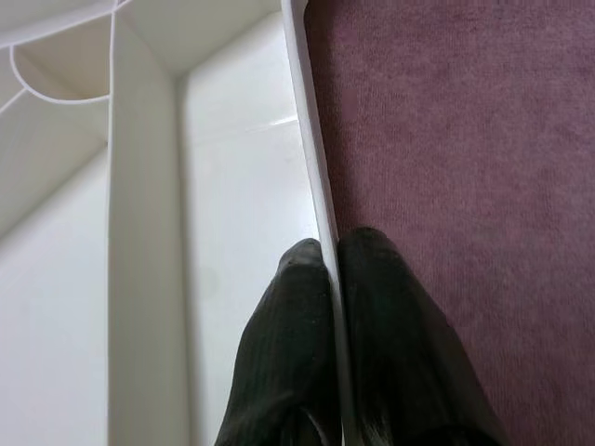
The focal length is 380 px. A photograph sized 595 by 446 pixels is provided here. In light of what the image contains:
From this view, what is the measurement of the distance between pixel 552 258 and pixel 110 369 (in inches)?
5.19

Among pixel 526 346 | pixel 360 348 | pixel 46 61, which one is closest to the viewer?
pixel 360 348

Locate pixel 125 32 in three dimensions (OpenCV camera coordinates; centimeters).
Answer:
(-7.3, -7.8, 15.2)

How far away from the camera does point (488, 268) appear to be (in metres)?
0.115

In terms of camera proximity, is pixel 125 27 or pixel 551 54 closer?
pixel 551 54

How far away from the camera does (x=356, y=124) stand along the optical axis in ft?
0.443

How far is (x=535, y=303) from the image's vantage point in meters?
0.110

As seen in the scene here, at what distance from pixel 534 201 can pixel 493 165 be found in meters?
0.016

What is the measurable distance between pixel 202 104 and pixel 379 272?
0.411ft

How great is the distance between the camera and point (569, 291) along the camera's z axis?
4.26 inches

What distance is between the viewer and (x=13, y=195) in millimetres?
173

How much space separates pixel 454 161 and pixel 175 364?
0.116 metres

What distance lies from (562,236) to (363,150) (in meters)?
0.067

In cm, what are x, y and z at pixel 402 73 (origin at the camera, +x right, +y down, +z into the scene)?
(3.6, -5.4, 13.7)

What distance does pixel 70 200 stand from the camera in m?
0.173

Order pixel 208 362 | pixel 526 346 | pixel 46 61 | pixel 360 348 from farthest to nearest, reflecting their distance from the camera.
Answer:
pixel 46 61 → pixel 208 362 → pixel 526 346 → pixel 360 348

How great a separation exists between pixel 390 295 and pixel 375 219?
0.062 meters

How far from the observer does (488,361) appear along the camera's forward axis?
4.28 inches

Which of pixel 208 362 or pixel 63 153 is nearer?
pixel 208 362

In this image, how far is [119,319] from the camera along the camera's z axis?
0.110 metres

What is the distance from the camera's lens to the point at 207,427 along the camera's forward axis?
12.3 centimetres

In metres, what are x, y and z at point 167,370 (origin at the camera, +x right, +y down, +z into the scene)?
(-0.044, 0.049, 0.122)

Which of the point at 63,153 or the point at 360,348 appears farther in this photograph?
the point at 63,153
